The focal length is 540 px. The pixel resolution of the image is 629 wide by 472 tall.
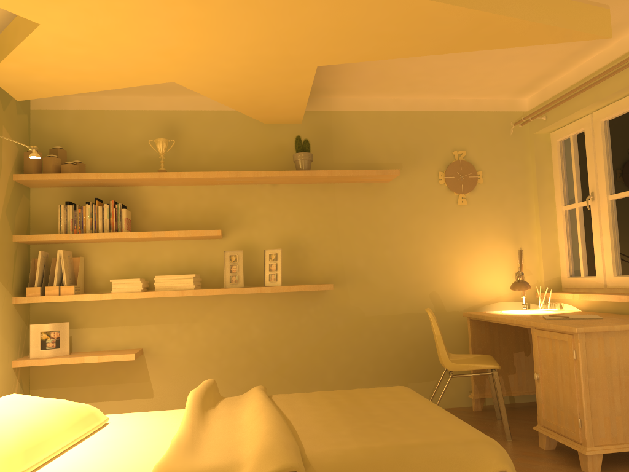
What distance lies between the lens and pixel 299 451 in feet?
5.94

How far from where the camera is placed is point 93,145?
3929 millimetres

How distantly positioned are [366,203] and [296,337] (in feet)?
3.74

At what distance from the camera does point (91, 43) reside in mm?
2547

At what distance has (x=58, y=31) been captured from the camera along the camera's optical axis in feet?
7.91

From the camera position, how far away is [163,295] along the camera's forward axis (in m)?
3.62

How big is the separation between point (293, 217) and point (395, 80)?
1.23m

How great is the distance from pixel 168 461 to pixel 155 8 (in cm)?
175

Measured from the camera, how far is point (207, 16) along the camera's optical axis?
234 cm

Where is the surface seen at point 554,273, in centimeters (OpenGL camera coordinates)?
(188, -30, -428)

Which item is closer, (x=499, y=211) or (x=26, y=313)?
(x=26, y=313)

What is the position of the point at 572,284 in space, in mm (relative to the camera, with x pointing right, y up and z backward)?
(1945, -368, -4102)

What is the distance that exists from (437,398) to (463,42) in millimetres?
2614

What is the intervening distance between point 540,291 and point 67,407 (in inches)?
128

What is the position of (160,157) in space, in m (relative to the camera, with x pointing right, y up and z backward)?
(-1.13, 0.58, -3.99)

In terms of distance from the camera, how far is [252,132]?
13.4ft

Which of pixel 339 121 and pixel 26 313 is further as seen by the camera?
pixel 339 121

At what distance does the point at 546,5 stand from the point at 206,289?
8.81ft

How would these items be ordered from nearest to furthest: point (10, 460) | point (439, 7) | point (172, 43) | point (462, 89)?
point (10, 460) → point (439, 7) → point (172, 43) → point (462, 89)

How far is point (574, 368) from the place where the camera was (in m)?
2.76

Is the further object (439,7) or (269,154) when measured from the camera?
(269,154)

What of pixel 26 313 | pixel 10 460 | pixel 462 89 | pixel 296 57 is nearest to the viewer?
pixel 10 460

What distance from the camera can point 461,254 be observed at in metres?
4.24
